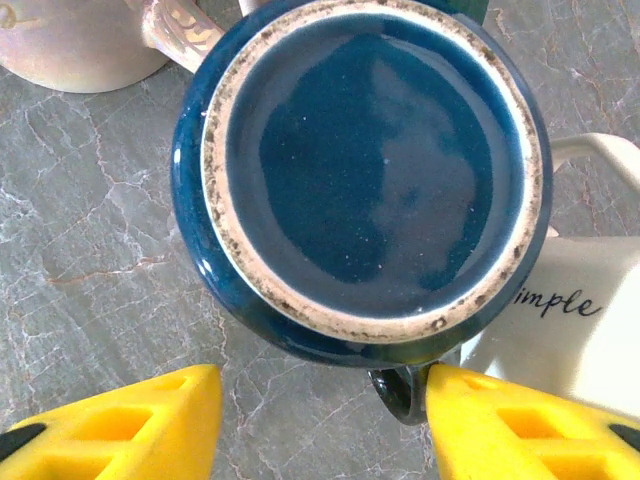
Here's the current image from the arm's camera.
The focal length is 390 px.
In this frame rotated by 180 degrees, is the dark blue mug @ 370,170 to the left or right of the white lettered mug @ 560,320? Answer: right
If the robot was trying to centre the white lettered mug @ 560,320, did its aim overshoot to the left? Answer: yes
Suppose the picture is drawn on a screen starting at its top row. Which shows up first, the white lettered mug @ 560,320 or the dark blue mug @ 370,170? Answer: the dark blue mug
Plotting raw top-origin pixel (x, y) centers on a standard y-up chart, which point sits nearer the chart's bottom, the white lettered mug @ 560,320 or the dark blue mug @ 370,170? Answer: the dark blue mug
